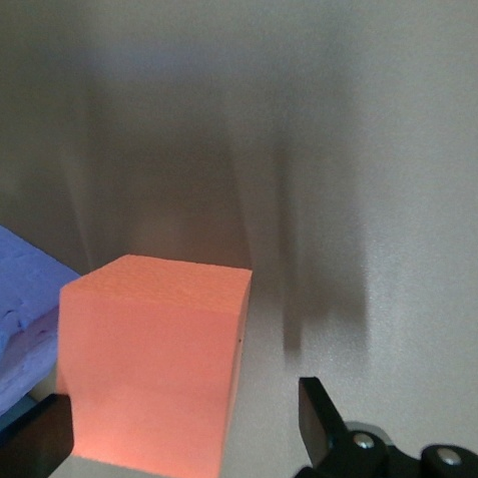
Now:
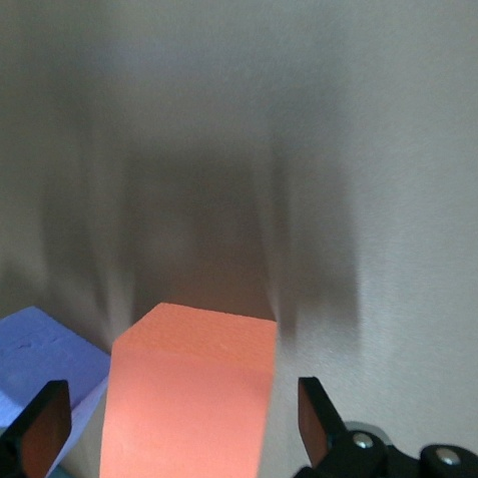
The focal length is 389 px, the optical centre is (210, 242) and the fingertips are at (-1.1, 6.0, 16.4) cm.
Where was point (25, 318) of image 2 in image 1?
out of view
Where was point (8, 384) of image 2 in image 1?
out of view
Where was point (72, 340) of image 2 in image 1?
[40, 258]
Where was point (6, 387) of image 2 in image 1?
out of view
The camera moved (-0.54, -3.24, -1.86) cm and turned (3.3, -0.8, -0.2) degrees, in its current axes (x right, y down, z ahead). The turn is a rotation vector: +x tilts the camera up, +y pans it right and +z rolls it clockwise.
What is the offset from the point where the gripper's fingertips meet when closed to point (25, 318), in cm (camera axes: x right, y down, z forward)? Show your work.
Match in image 1: out of view, so can't triangulate
Estimated depth ≈ 19.3 cm
Right of the camera = (x − centre x) × depth ÷ focal length = (25 − 210) × 19.3 ÷ 389 = -9.2 cm
Down from the camera = (y − centre y) × depth ÷ focal length = (318 − 242) × 19.3 ÷ 389 = 3.8 cm
Offset = (right, down, depth) − fingertips = (-9.2, 3.8, 19.3) − (-1.1, 6.0, 16.4) = (-8.1, -2.2, 2.9) cm
Would closing now pinch that exact spot? no
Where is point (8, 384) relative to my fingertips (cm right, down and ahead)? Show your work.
Match in image 1: out of view, so can't triangulate
Estimated depth ≈ 15.0 cm
Right of the camera = (x − centre x) × depth ÷ focal length = (8 − 210) × 15.0 ÷ 389 = -7.8 cm
Down from the camera = (y − centre y) × depth ÷ focal length = (384 − 242) × 15.0 ÷ 389 = 5.5 cm
Offset = (right, down, depth) − fingertips = (-7.8, 5.5, 15.0) − (-1.1, 6.0, 16.4) = (-6.7, -0.5, -1.4) cm
Would closing now pinch that exact spot? no
